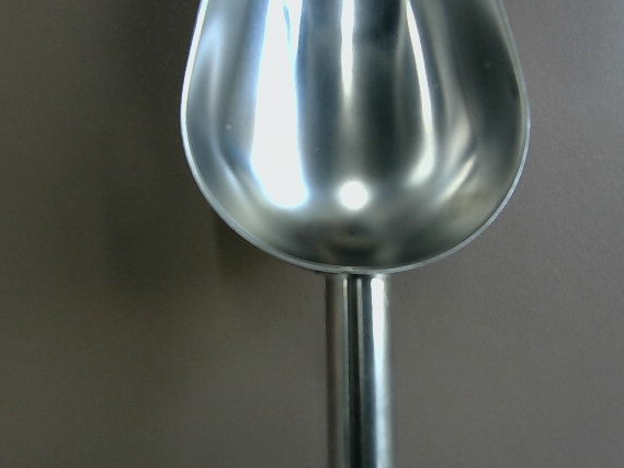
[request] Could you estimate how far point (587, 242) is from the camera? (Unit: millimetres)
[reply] About 199mm
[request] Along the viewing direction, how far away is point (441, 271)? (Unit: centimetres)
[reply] About 19.8cm
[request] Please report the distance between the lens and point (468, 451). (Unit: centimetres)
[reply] About 20.8cm
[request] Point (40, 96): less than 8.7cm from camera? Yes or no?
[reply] No
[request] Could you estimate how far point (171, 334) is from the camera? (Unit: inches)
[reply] About 7.8in
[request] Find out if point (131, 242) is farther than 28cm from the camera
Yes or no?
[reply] No
